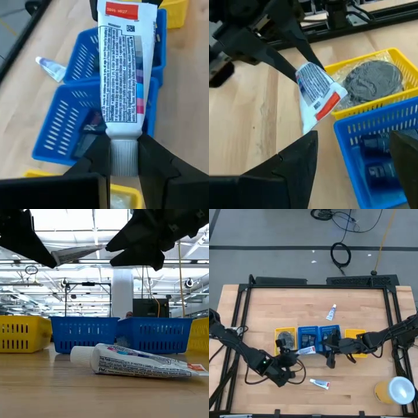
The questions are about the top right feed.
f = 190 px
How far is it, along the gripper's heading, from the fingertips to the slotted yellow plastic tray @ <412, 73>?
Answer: 20.0 cm
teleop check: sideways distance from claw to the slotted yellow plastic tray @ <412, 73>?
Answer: 11.2 cm right
